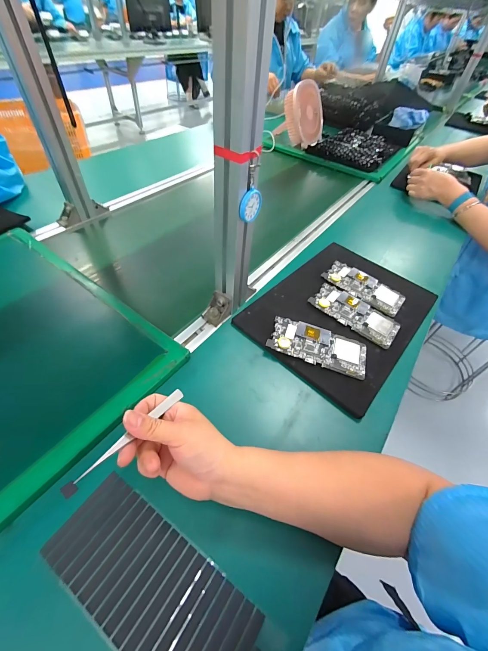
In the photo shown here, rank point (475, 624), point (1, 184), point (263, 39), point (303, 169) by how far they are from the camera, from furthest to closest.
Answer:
point (303, 169), point (1, 184), point (263, 39), point (475, 624)

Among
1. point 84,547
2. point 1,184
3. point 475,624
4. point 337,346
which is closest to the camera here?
point 475,624

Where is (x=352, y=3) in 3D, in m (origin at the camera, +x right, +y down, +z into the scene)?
(0.687, -2.037, 1.757)

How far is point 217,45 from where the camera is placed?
0.252m

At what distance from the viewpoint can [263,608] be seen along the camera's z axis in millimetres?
268

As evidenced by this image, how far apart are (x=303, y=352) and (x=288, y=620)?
29.9 centimetres

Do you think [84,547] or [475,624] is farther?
[84,547]

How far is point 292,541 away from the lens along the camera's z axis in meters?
0.297

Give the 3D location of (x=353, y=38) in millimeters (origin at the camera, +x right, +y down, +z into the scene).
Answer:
(739, -1934, 1875)

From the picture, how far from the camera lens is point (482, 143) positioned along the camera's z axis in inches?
34.23

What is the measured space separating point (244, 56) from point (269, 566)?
0.488 metres

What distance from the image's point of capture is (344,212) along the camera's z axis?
74.3 centimetres

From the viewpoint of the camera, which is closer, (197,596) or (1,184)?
(197,596)

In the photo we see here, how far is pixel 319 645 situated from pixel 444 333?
1377mm

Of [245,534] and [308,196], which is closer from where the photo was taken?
[245,534]

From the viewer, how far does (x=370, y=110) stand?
1258mm

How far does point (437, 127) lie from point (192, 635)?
1983mm

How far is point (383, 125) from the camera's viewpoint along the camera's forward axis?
114.0 centimetres

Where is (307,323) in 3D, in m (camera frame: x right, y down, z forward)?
(0.107, -0.003, 0.473)

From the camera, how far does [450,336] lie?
130.9 cm

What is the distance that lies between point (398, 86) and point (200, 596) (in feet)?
6.615

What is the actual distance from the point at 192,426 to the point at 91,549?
0.567ft

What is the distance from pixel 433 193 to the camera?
2.514ft
